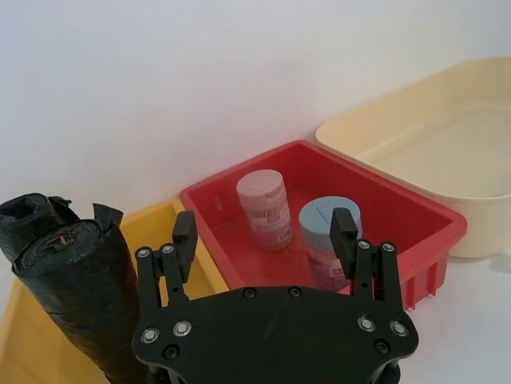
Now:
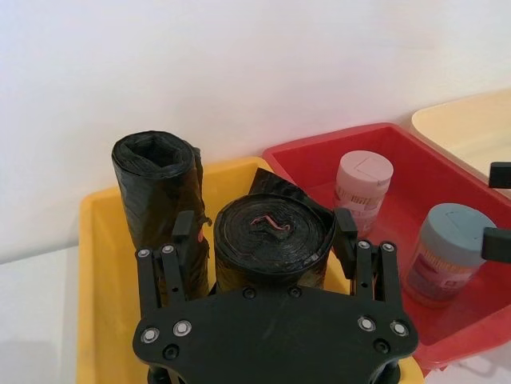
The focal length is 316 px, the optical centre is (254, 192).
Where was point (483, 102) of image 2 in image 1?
[392, 101]
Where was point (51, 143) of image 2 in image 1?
out of view
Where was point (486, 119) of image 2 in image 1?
[403, 115]
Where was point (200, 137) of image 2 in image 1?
[114, 192]
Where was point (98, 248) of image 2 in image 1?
[27, 307]
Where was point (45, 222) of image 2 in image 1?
out of view
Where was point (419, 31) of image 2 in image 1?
[292, 58]
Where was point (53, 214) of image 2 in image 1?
out of view
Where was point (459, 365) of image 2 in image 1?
hidden
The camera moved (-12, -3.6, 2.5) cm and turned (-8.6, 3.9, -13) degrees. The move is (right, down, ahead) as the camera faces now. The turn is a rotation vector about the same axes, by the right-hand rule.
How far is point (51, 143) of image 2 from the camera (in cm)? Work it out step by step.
In image 1: out of view, so can't triangulate
Estimated depth ≈ 27.1 cm
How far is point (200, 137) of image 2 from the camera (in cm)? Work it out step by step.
In image 1: (114, 192)
Lens distortion: small
Corrected for the turn = (114, 192) rotated by (8.6, -3.9, 13) degrees = (94, 108)
Shift in x = 94 - 200 = -106 px
Pixels from centre = 94 - 254 = -160 px
Depth = (focal length · move right - pixels from centre · move ahead) / shift = (316 · (-12) - (-160) · 2.5) / (-106) = (-3792 - (-400)) / (-106) = -3392 / (-106) = 32.0 cm
